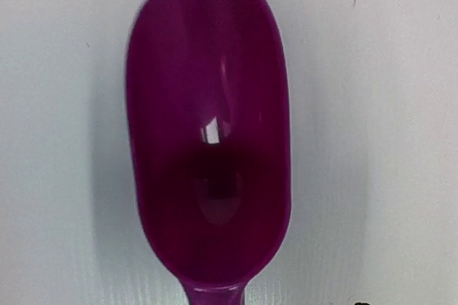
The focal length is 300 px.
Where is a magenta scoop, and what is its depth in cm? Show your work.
Position in the image: (208, 99)
Opposite edges: (136, 185), (288, 176)
Span in pixels = √((288 - 136)² + (185 - 176)²) = 152 px
Physical span ≈ 7.8 cm
Depth = focal length · physical span / span in pixels = 300 · 7.8 / 152 = 15.4 cm
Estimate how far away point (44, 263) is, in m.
0.157
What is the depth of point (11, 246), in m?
0.157
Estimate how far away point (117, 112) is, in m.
0.150
